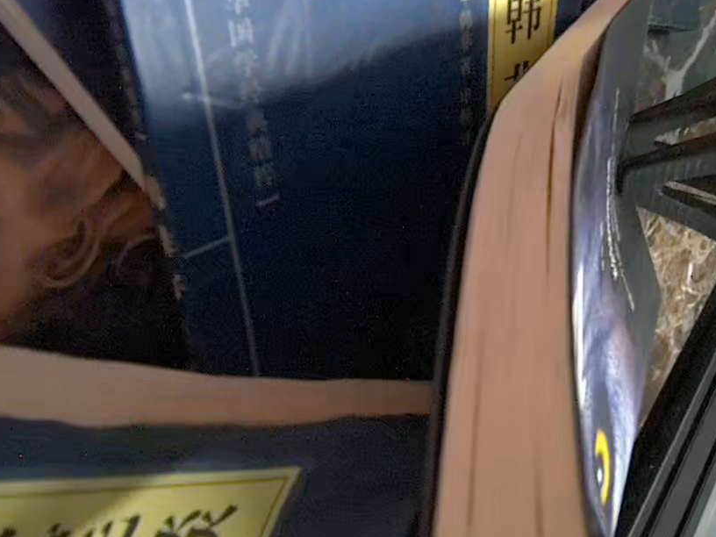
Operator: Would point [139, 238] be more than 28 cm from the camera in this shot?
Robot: no
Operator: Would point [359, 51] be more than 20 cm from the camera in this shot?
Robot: no
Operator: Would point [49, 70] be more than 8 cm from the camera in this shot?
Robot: yes
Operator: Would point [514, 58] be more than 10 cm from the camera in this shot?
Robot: yes
